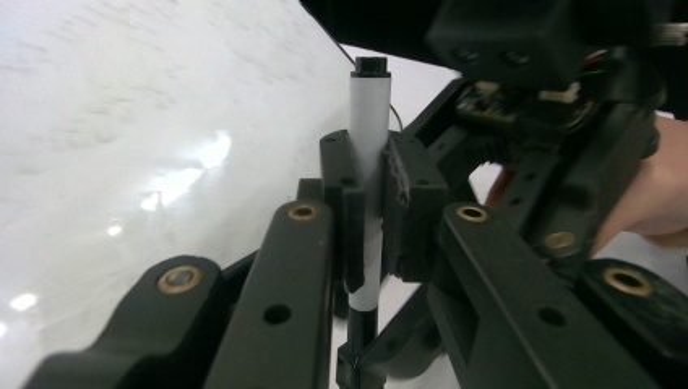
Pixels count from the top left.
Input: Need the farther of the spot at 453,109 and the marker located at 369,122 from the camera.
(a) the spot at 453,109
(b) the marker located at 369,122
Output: a
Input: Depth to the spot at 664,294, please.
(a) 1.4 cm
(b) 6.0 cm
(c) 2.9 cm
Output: b
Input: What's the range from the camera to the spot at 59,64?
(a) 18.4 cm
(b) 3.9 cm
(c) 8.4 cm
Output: a
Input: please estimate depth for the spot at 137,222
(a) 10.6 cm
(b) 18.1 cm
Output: b
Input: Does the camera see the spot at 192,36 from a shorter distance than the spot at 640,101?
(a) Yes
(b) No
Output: b
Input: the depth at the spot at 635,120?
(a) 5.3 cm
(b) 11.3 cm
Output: b
